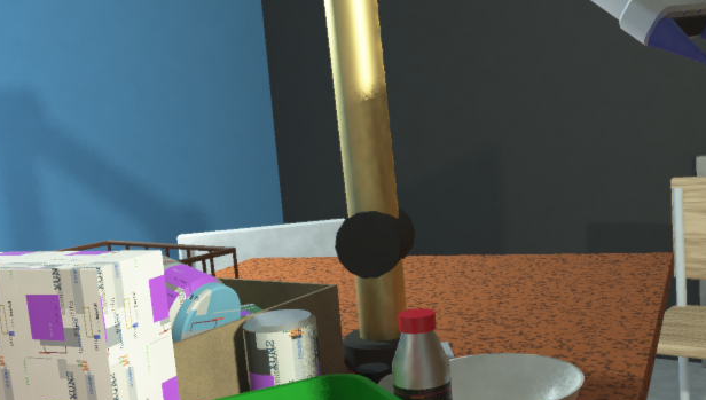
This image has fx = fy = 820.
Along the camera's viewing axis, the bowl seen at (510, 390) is 800 mm out.
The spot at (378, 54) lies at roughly 931 mm from the camera.
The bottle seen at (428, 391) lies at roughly 639 mm from the camera.
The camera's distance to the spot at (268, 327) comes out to 715 mm.
